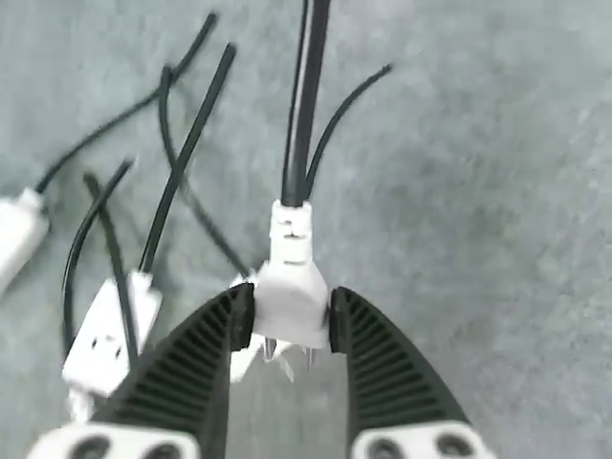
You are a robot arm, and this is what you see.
> how about point (270, 40), is it farther than 59cm from the camera
Yes or no?
No
> Of point (234, 403) and point (596, 273), which has the smaller depth?
Of point (234, 403) and point (596, 273), the one in front from the camera's view is point (234, 403).
> How distant is point (176, 18) from point (270, 40)? (Unit: cm)
In the real scene, point (270, 40) and point (176, 18) are separated by 5.1cm, point to point.
> What distance separates point (32, 422) from the camera? (Unit: cm)
Along the camera's viewing axis, point (32, 422) is 22.1cm out.
> What's the range from the camera to point (176, 18)? (Unit: cm)
As far as I can tell, point (176, 18) is 23.6cm from the camera.
> Any idea how far point (416, 120) is from point (234, 403)? (Unit: cm)
Taking depth into account, point (416, 120) and point (234, 403) are 19.3cm apart.
> please estimate depth for point (416, 120)
(Unit: cm)
The distance from the camera to point (416, 120) is 25.8cm.
